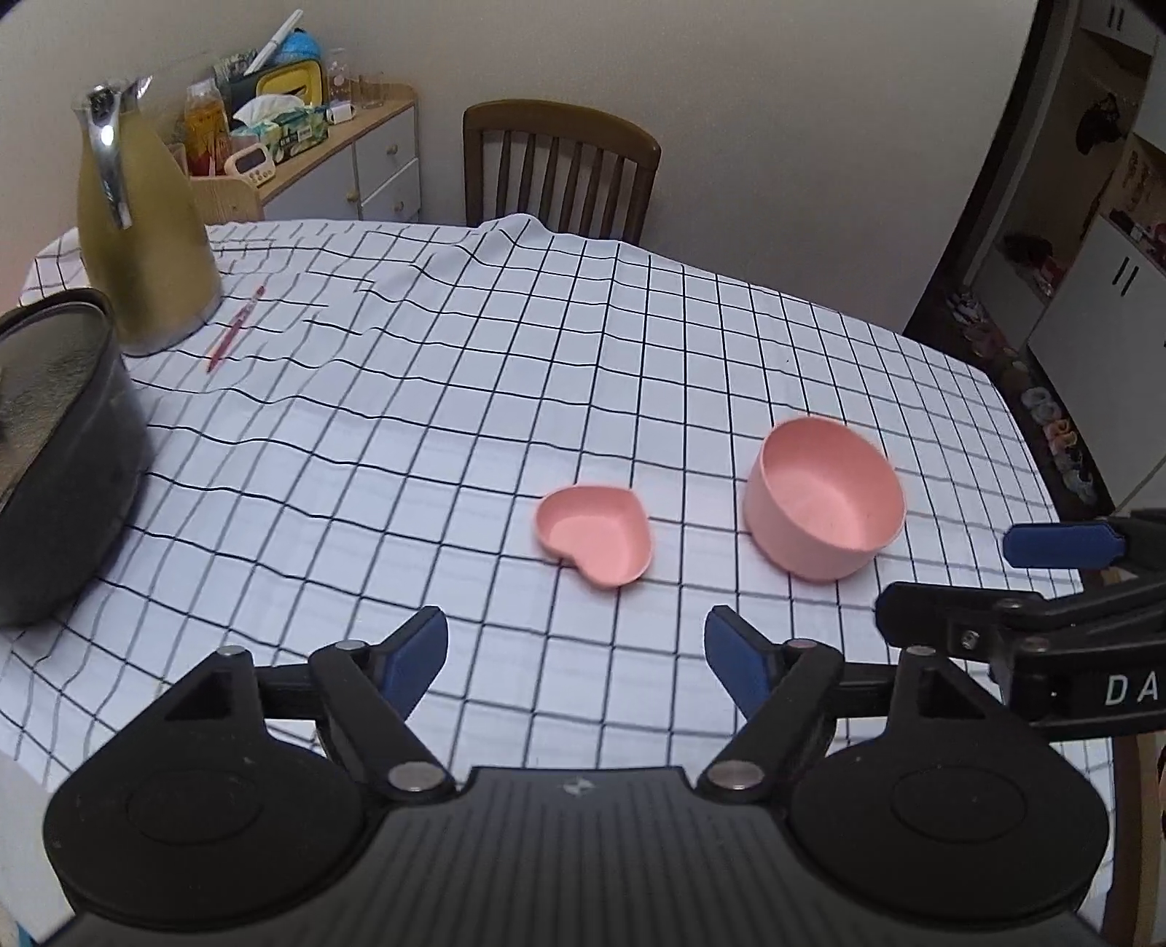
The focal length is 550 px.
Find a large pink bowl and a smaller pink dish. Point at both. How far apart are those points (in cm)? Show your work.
Large pink bowl: at (823, 497), depth ≈ 38.6 cm
Smaller pink dish: at (597, 527), depth ≈ 35.5 cm
Difference in the image plane ≈ 17.6 cm
Depth difference = 38.6 - 35.5 = 3.1 cm
Total distance = sqrt(difference in the image plane^2 + depth difference^2) = sqrt(17.6^2 + 3.1^2) = 17.9 cm
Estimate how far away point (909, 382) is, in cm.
51.2
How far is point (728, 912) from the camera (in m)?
0.038
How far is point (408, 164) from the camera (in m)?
1.029
